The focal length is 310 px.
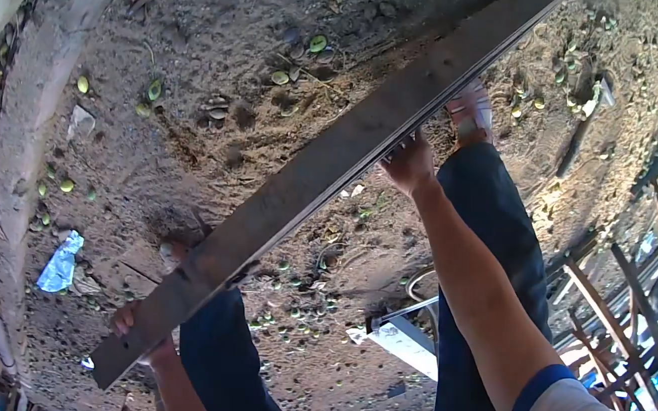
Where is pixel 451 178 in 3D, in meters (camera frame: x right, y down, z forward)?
(0.240, -0.055, 0.573)

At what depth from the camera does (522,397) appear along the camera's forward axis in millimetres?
189

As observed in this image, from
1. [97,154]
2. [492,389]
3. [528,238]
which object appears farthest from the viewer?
[97,154]

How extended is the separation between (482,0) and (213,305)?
0.85 meters

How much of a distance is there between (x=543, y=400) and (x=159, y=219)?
30.62 inches

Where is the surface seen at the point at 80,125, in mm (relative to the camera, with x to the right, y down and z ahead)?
(-538, -173, 485)

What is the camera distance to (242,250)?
0.41 meters

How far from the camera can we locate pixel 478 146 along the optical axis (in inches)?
22.09

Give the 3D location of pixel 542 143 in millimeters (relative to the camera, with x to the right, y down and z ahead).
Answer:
(587, -175, 689)

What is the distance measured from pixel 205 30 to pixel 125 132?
26.9 centimetres

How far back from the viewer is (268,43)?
0.48 m

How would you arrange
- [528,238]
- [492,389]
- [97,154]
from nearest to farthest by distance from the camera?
[492,389]
[528,238]
[97,154]

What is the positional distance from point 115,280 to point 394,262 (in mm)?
856

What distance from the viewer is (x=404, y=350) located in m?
1.02

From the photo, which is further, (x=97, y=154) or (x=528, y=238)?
(x=97, y=154)

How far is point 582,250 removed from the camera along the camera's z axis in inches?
42.91

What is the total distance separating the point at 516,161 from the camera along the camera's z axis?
2.339 feet

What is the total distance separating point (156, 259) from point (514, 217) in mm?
843

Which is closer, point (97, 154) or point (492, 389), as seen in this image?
point (492, 389)

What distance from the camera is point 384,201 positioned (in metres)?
0.73

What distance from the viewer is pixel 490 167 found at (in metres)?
0.53

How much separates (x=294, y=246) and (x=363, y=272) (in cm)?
23.3
